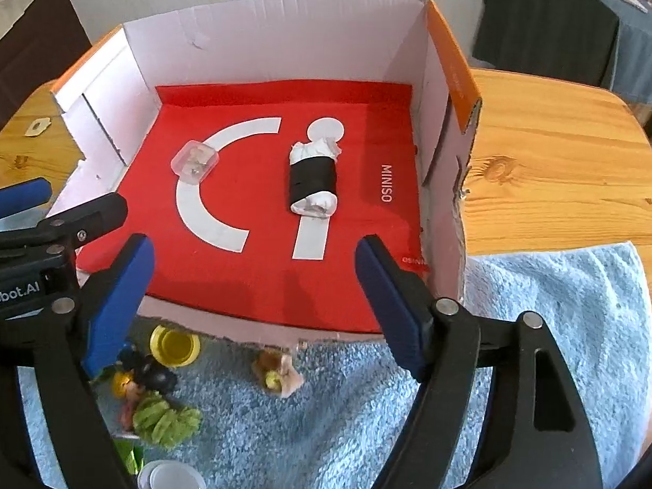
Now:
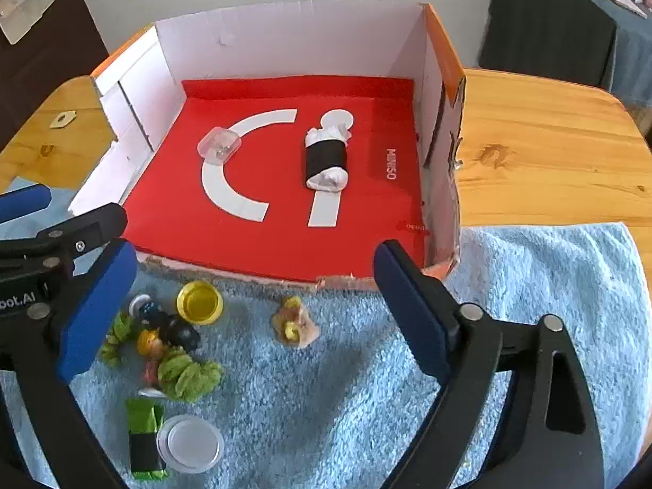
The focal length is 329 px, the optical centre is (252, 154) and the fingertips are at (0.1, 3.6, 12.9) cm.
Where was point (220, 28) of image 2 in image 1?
[194, 29]
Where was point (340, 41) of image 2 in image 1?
[329, 40]
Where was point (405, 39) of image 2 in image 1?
[403, 38]
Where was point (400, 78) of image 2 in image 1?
[396, 82]
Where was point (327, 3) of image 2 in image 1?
out of view
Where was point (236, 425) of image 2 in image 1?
[218, 470]
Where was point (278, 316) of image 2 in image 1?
[258, 363]
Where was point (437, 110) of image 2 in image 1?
[442, 122]
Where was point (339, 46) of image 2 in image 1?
[328, 46]
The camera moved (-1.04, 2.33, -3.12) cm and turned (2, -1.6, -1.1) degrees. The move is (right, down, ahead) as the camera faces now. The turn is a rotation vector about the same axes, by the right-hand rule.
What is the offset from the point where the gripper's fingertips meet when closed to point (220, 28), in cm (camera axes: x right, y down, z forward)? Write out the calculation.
In image 1: (194, 29)
Lens distortion: too large to triangulate
Depth ~ 31.5 cm
Right of the camera ~ -3.2 cm
Down from the camera ~ -12.8 cm
From the fingertips = (right, down, depth) - fingertips = (-3.2, -12.8, 31.5) - (0.1, 3.6, 12.9) = (-3.3, -16.4, 18.6) cm
Is that point where the fingertips would close? no
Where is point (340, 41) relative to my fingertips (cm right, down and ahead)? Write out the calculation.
In image 1: (329, 40)
Lens distortion: too large to triangulate
Depth ~ 28.7 cm
Right of the camera ~ 8.2 cm
Down from the camera ~ -10.6 cm
From the fingertips = (right, down, depth) - fingertips = (8.2, -10.6, 28.7) - (0.1, 3.6, 12.9) = (8.1, -14.2, 15.8) cm
Is that point where the fingertips would close? no
